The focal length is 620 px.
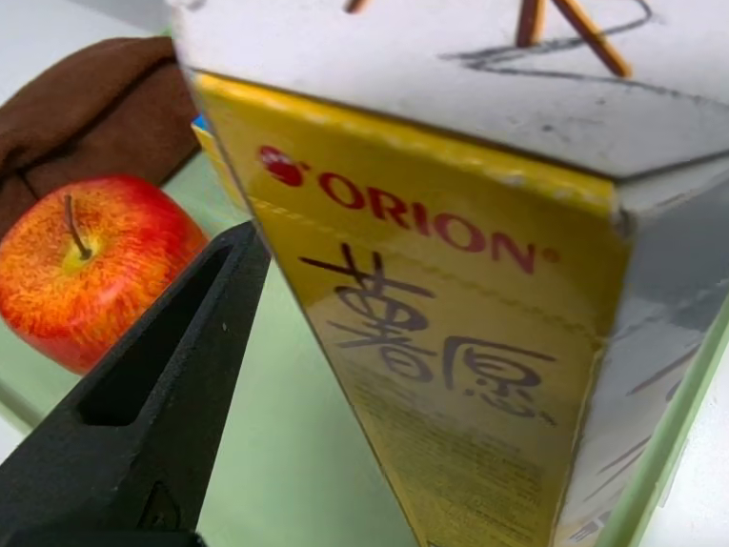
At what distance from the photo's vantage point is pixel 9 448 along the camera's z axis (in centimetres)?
28.0

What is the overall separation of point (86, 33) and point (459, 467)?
452 millimetres

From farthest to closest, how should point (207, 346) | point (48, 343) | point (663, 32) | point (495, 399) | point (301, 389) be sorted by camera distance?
point (301, 389) → point (48, 343) → point (207, 346) → point (495, 399) → point (663, 32)

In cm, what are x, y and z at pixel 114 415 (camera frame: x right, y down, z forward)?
(-3.2, 1.8, 8.6)

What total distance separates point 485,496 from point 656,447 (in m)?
0.156

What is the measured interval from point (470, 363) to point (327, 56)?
0.036 m

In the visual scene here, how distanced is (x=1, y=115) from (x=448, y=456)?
0.950ft

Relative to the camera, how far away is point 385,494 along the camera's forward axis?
23.8 cm

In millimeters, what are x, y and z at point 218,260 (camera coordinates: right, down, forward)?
(-24, -2, 108)

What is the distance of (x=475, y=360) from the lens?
6.7 cm

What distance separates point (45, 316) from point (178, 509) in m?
0.174

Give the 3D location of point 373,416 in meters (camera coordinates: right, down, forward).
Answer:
(0.002, 0.024, 0.105)

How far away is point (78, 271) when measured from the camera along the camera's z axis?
9.39 inches

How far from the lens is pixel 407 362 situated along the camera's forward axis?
7.7 centimetres

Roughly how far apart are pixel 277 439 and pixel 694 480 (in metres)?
0.164

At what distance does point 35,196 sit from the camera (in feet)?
1.002

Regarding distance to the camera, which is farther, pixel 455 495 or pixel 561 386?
pixel 455 495

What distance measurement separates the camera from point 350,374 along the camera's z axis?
93 mm

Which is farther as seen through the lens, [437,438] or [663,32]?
[437,438]

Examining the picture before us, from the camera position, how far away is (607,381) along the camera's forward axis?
0.057 m

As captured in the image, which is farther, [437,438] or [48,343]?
[48,343]

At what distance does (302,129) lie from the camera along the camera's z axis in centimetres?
5.0

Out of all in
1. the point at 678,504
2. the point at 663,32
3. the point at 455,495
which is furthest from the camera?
the point at 678,504
